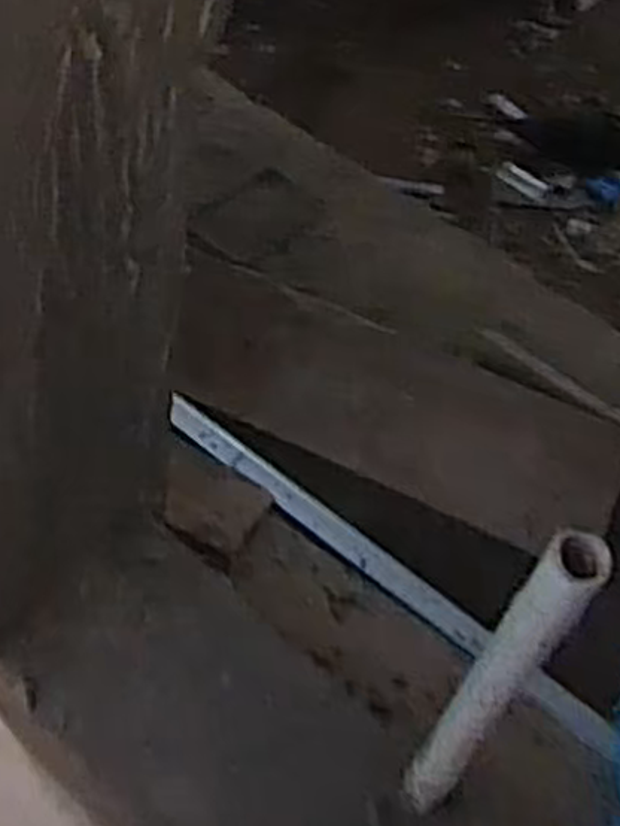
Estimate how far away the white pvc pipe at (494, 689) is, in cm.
50.5
